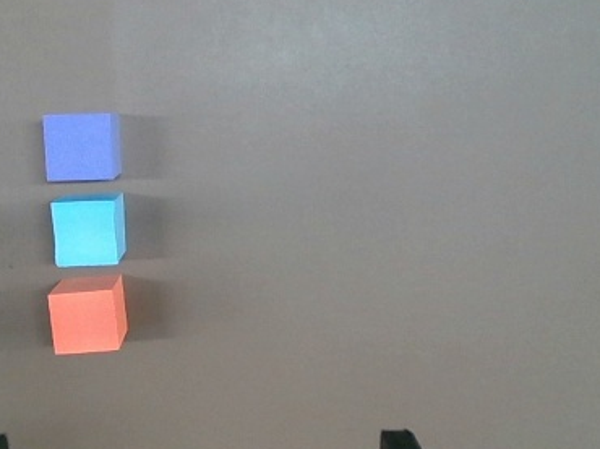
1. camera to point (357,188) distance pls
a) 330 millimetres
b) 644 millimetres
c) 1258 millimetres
b
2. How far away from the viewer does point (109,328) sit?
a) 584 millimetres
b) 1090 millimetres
a
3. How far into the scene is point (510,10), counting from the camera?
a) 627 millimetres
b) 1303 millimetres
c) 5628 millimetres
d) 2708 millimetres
a
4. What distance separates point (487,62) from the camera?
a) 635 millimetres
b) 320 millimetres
a
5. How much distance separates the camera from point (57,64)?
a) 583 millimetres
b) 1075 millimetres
a
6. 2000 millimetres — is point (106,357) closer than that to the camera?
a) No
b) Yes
b
